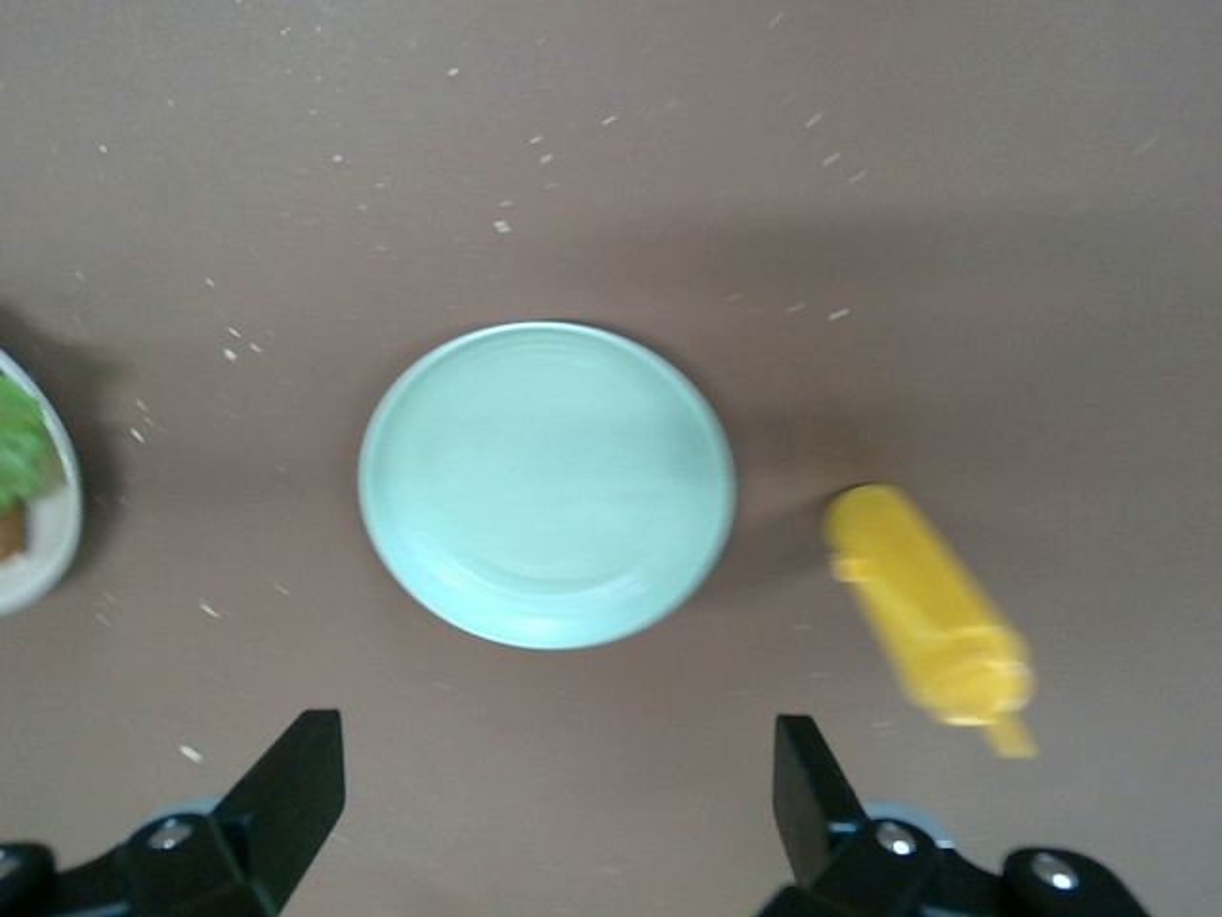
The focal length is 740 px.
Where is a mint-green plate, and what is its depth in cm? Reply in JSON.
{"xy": [548, 469], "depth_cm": 42.0}
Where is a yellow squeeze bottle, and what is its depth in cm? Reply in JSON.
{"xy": [957, 654], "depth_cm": 30.5}
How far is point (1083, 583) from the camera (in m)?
0.465
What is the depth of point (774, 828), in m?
0.557
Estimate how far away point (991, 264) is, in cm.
38.0
